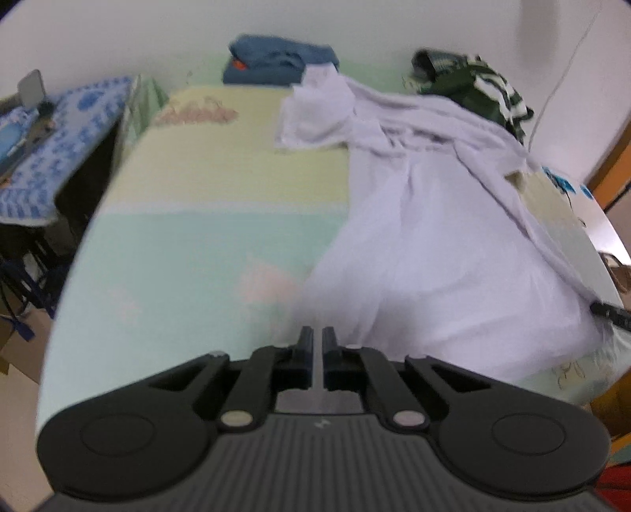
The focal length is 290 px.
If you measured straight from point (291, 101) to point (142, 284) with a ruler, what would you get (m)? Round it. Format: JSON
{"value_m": 0.26}
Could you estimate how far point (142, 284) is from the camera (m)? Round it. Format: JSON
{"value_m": 0.21}
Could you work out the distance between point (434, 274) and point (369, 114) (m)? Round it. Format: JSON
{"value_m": 0.27}
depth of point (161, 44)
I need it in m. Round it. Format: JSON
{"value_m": 0.50}
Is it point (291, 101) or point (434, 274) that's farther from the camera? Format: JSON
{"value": "point (291, 101)"}
